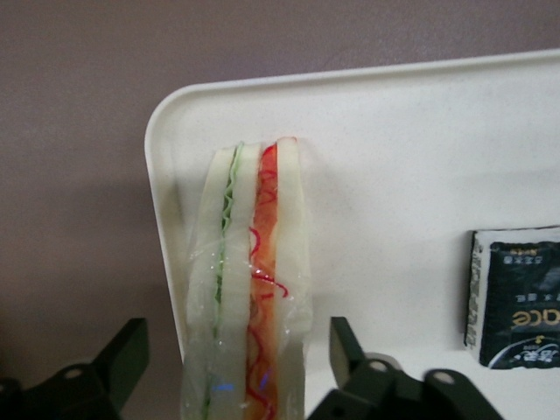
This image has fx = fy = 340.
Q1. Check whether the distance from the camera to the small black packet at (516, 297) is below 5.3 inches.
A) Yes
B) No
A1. B

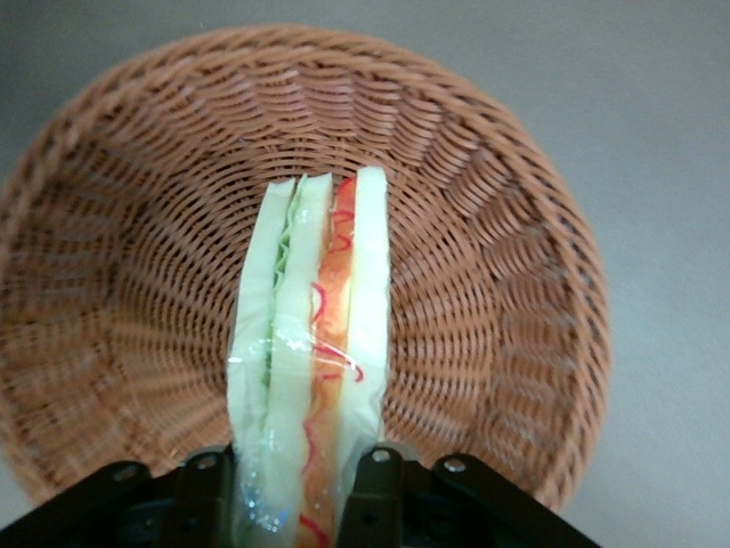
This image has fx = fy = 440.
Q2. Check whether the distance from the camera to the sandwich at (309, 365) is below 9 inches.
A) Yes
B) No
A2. A

